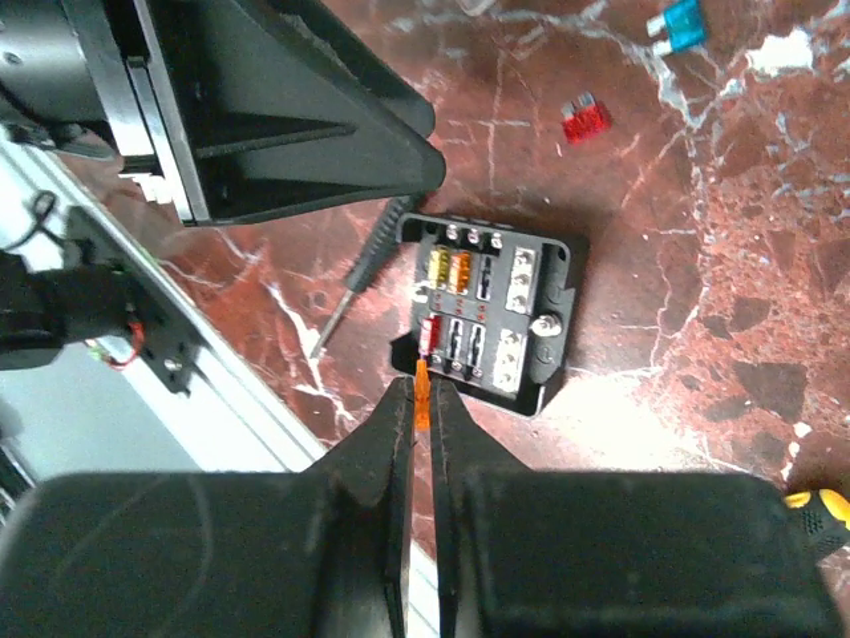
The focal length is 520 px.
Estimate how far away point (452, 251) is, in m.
0.25
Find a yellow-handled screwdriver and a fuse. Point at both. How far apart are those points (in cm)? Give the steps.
Yellow-handled screwdriver: at (821, 511), depth ≈ 19.8 cm
Fuse: at (461, 259), depth ≈ 24.9 cm
Offset in the image plane ≈ 17.0 cm
Depth offset = 24.9 − 19.8 = 5.1 cm
Total distance = √(offset in the image plane² + depth offset²) = √(17.0² + 5.1²) = 17.7 cm
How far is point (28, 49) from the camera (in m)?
0.15
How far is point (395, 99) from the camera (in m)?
0.21
